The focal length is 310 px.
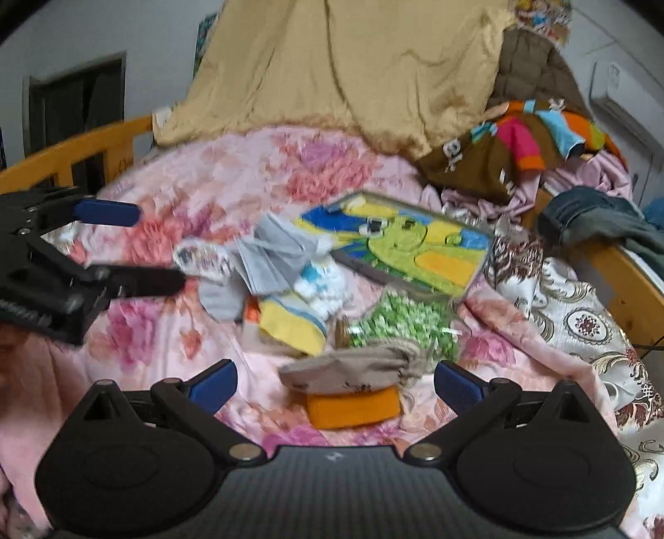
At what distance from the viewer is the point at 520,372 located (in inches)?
13.26

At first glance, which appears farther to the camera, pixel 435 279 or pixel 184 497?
pixel 435 279

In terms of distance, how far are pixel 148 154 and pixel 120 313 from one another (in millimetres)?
676

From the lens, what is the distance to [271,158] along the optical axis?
0.823m

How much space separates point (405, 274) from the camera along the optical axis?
0.531 meters

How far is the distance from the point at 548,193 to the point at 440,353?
0.541 meters

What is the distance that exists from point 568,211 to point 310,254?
0.486m

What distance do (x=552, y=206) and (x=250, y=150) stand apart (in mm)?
803

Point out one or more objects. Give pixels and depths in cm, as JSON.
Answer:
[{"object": "cartoon picture board", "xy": [409, 246], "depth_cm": 59.6}, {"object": "beige sock", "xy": [353, 368], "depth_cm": 26.7}, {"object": "yellow sock", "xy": [292, 327], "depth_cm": 34.4}, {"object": "orange block", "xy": [353, 408], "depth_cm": 29.3}, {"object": "grey face mask", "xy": [272, 257], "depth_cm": 36.5}]

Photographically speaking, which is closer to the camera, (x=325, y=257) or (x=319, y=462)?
(x=319, y=462)

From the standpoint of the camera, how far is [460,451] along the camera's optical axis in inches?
2.19

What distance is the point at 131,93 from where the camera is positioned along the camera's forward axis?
116.0 centimetres

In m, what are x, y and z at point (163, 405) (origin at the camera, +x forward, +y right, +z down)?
(0.071, -0.047, 0.032)

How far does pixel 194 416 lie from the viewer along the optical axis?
6.7cm

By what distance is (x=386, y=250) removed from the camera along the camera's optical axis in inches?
23.15

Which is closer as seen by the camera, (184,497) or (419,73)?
(184,497)

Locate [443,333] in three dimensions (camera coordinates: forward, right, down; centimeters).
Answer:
(36.5, 13.4, 5.6)

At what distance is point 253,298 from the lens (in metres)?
0.372
